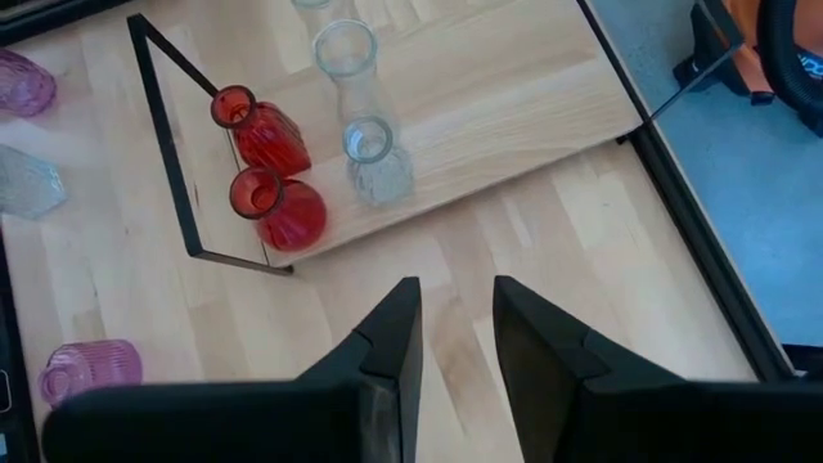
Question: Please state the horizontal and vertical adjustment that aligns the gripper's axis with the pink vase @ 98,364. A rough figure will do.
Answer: It needs 0.31 metres to the left and 0.20 metres down.

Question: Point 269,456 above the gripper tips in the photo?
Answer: No.

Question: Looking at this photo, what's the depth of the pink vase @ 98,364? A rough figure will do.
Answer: Estimated at 0.39 metres.

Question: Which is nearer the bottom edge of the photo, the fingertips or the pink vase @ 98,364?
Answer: The pink vase @ 98,364 is closer to the bottom edge than the fingertips.

